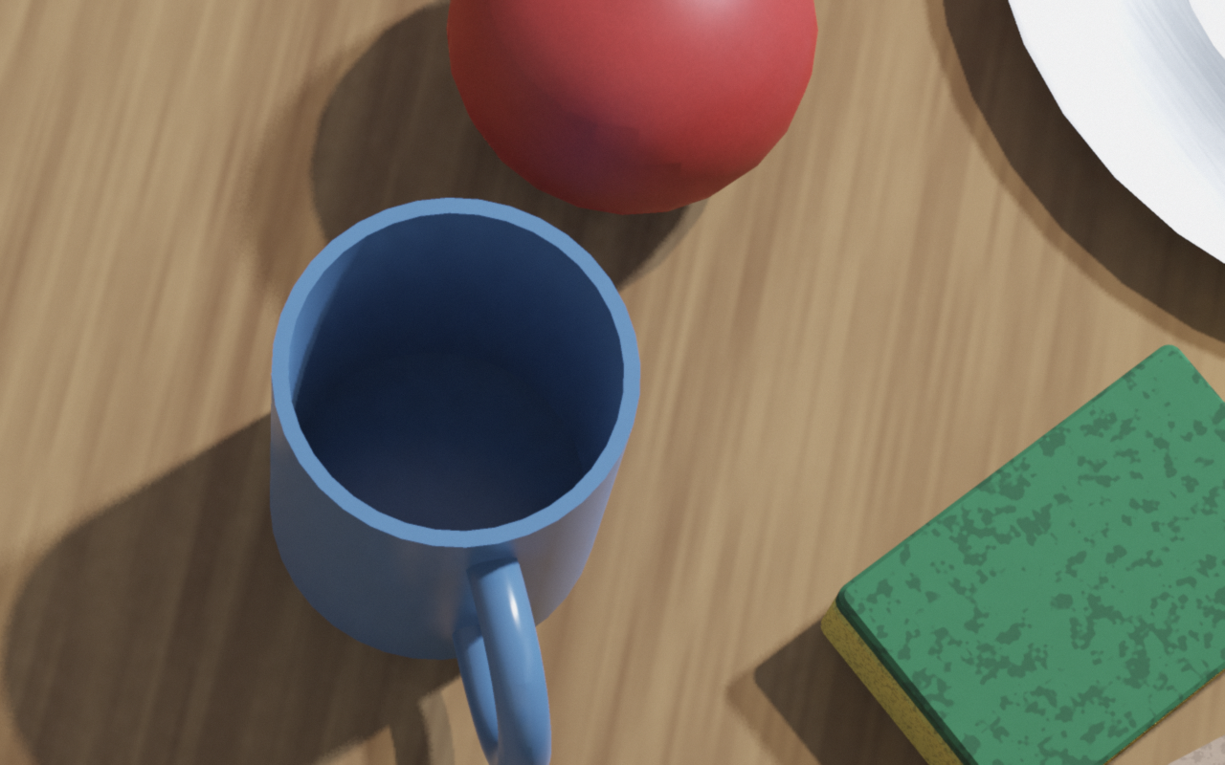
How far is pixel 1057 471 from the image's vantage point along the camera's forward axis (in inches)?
27.44

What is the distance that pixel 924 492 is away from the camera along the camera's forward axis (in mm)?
720

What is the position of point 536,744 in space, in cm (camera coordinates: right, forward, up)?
(-1.4, 63.3, -6.6)

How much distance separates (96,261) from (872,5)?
17.7cm

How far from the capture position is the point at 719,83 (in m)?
0.679

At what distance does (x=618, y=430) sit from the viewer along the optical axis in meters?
0.630

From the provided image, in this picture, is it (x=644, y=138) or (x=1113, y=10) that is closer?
(x=644, y=138)

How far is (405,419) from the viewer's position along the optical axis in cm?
71.0

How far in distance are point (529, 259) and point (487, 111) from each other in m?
0.051

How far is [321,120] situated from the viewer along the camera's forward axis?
73.4cm

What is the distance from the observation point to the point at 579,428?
2.302ft

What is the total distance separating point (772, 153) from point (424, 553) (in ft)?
0.512

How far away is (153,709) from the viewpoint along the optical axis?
0.690 meters

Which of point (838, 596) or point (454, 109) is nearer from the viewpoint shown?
point (838, 596)

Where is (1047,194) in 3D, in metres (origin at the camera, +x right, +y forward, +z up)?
(0.093, 0.745, 0.040)

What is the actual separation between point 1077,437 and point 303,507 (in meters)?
0.161
